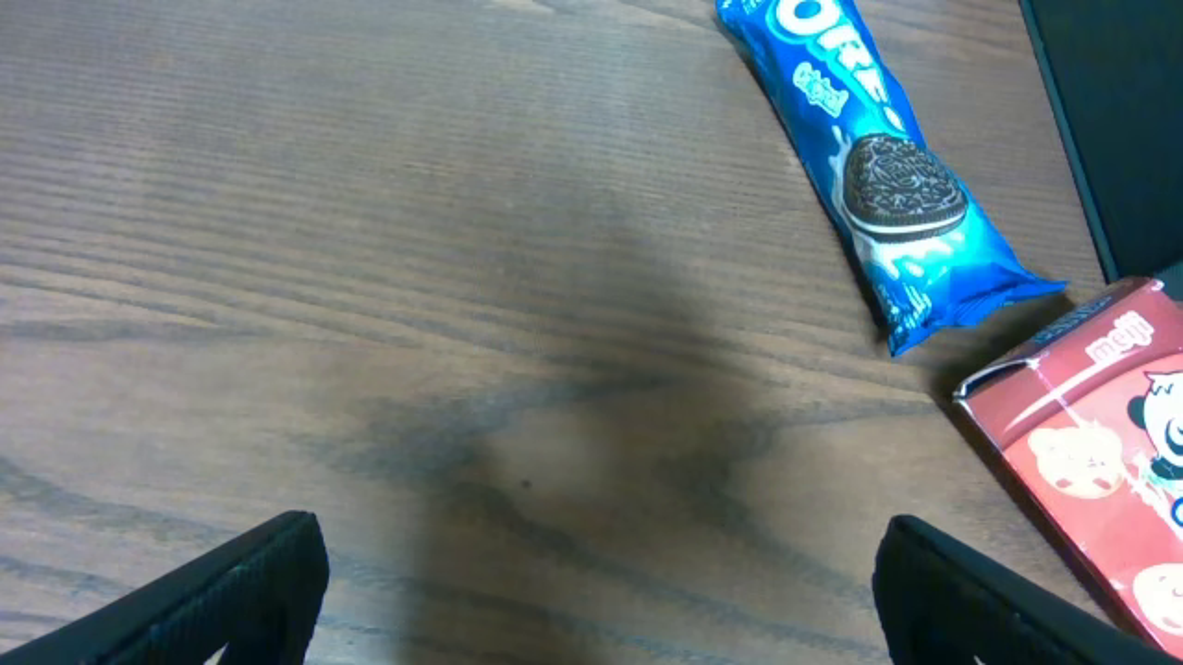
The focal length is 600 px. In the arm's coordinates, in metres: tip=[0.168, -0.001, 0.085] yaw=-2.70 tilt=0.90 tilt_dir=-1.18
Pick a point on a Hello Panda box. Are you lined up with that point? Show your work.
Hello Panda box: pixel (1074, 403)
Where the gripper would land if lowered straight down: (571, 579)
Gap right in the image ≈ 0.146 m
Gap up in the image ≈ 0.046 m
Image right, in the arm's axes = (cos(yaw), sin(yaw)) = (cos(-2.70), sin(-2.70)) = (-0.904, -0.427)
Image up, in the arm's axes = (-sin(yaw), cos(yaw)) = (0.427, -0.904)
Move = gap right × image right + gap up × image up = 0.146 × (-0.904, -0.427) + 0.046 × (0.427, -0.904) = (-0.112, -0.104) m
Goal = tip + move = (0.168, -0.001) + (-0.112, -0.104) = (0.056, -0.105) m
Length of the move = √((-0.112)² + (-0.104)²) = 0.153 m
Lined up (within 0.02 m)? 0.153 ≥ 0.02, so no
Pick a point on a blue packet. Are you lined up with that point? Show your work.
Blue packet: pixel (938, 261)
Where the gripper would land if lowered straight down: (571, 579)
Gap right in the image ≈ 0.118 m
Gap up in the image ≈ 0.096 m
Image right, in the arm's axes = (cos(yaw), sin(yaw)) = (cos(-2.70), sin(-2.70)) = (-0.904, -0.427)
Image up, in the arm's axes = (-sin(yaw), cos(yaw)) = (0.427, -0.904)
Move = gap right × image right + gap up × image up = 0.118 × (-0.904, -0.427) + 0.096 × (0.427, -0.904) = (-0.066, -0.137) m
Goal = tip + move = (0.168, -0.001) + (-0.066, -0.137) = (0.102, -0.138) m
Length of the move = √((-0.066)² + (-0.137)²) = 0.152 m
Lined up (within 0.02 m)? 0.152 ≥ 0.02, so no
